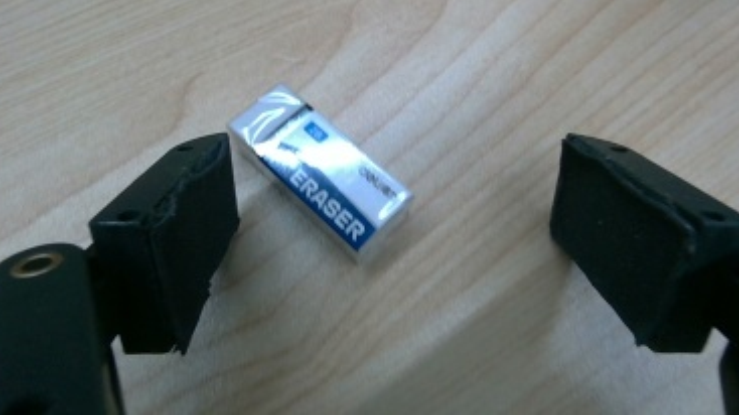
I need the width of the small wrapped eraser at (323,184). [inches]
0.7 in
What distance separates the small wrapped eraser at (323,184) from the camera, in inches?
3.6 in
